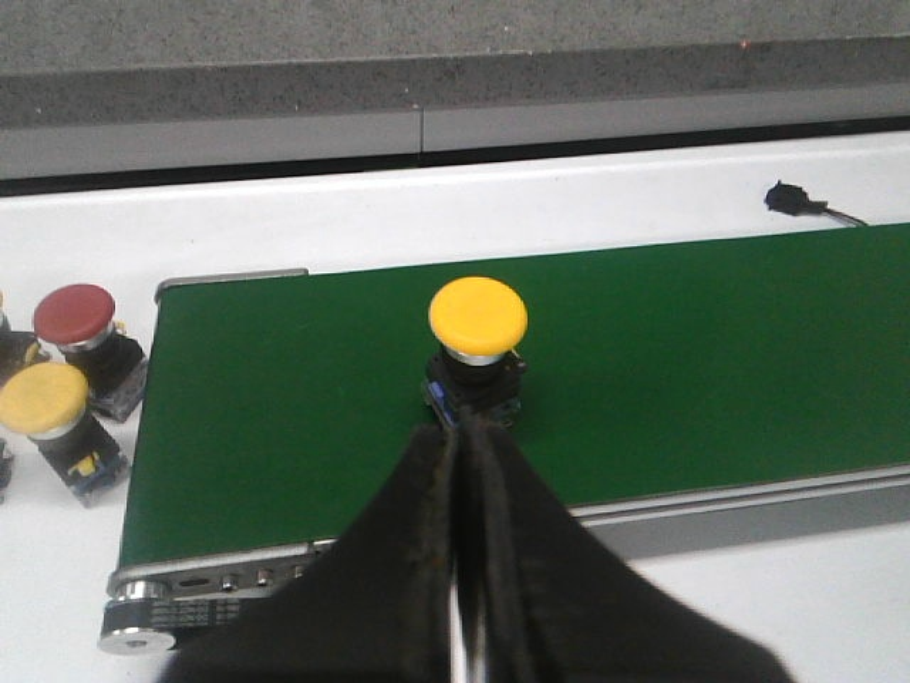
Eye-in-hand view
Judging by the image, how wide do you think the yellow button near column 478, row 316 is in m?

0.038m

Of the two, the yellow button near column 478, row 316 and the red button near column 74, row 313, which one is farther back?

The red button

